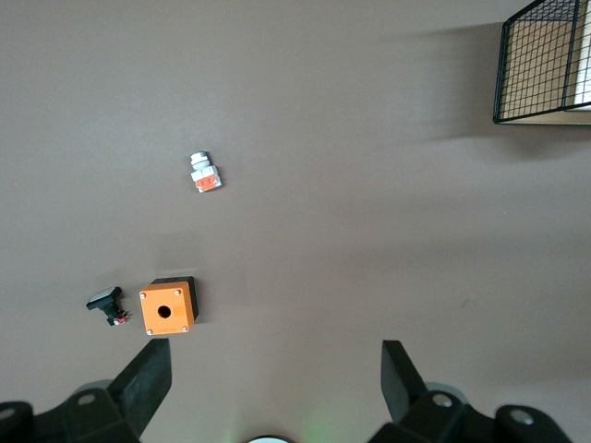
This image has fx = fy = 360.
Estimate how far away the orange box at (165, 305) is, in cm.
57.7
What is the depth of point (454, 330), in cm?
65.9
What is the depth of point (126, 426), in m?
0.09
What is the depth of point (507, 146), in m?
0.60
